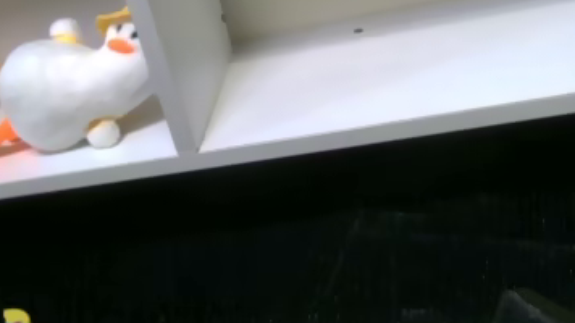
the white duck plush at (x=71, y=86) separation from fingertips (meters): 0.27
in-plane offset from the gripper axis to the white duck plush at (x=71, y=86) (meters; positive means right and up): -0.12, -0.06
